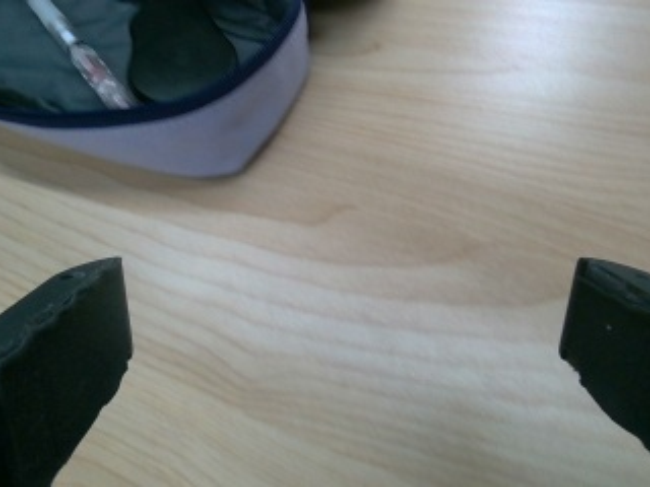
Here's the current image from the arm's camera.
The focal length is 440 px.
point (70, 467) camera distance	136 millimeters
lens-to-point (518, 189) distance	174 millimeters
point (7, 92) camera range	204 millimeters
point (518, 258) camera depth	160 millimeters
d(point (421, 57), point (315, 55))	52 millimeters
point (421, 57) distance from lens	215 millimeters
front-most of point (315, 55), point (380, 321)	Point (380, 321)
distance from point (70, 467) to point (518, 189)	185 millimeters
